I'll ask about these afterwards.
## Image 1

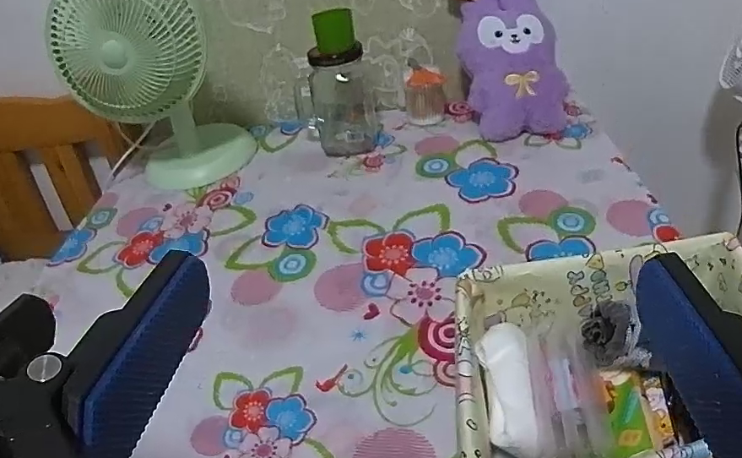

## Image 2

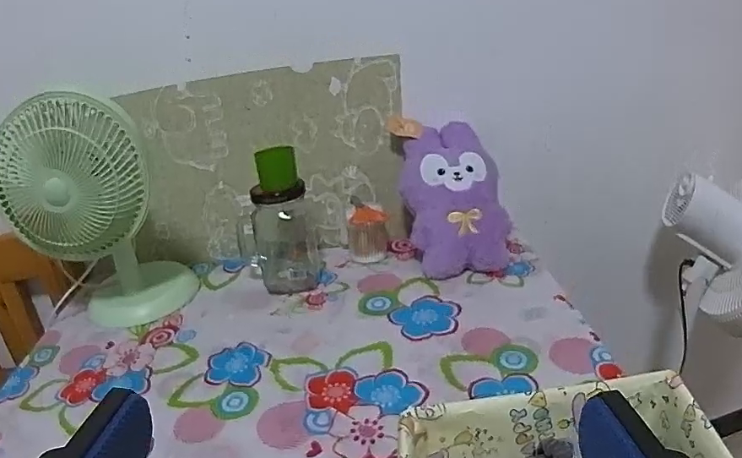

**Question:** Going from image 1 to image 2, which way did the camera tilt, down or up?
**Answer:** up

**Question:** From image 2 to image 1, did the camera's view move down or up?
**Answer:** down

